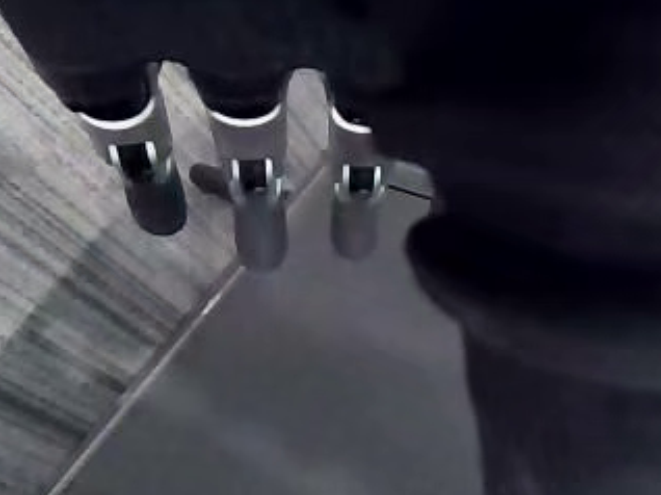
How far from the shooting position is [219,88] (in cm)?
10.8

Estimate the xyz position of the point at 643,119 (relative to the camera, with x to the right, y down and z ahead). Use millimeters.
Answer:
(22, -9, 46)

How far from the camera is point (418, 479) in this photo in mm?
295

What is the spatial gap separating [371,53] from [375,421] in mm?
291

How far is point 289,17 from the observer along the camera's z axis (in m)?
0.07

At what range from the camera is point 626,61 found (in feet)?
0.15

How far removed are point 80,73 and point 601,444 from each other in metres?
0.08

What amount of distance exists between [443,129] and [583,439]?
0.03m

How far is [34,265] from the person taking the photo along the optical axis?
662 millimetres

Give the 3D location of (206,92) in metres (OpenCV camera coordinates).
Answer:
(-0.021, -0.026, 0.113)

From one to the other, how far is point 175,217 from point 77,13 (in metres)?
0.10

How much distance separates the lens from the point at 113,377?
2.466 ft

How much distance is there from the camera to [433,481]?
0.950 feet

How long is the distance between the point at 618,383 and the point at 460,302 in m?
0.02

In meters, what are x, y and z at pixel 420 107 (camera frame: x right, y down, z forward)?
(0.008, -0.013, 0.060)

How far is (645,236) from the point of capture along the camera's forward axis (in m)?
0.05

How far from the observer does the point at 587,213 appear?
50 mm
